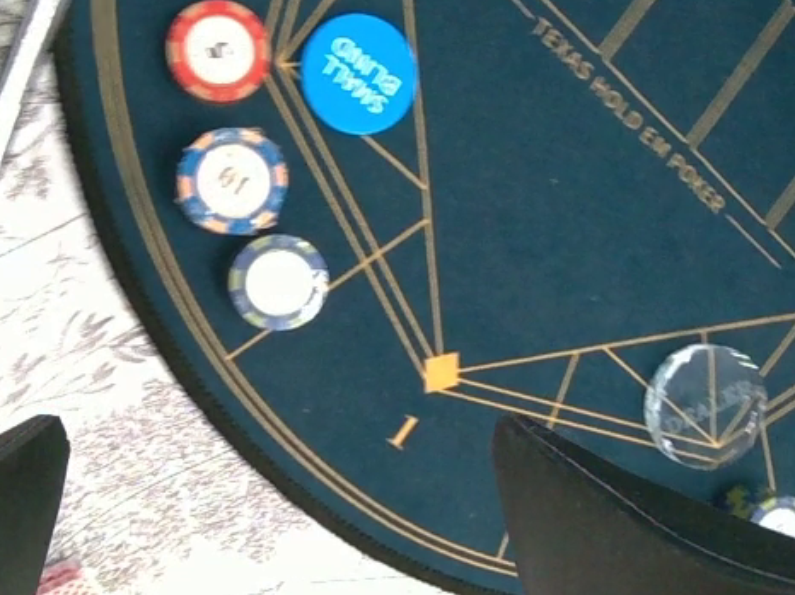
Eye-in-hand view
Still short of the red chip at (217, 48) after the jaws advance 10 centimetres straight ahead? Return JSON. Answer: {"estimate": true}
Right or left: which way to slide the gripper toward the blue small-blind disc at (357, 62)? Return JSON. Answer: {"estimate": "right"}
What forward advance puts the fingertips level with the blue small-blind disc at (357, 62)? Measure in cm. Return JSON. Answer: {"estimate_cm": 20.7}
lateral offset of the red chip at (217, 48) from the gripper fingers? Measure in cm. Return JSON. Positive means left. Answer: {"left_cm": 2.8}
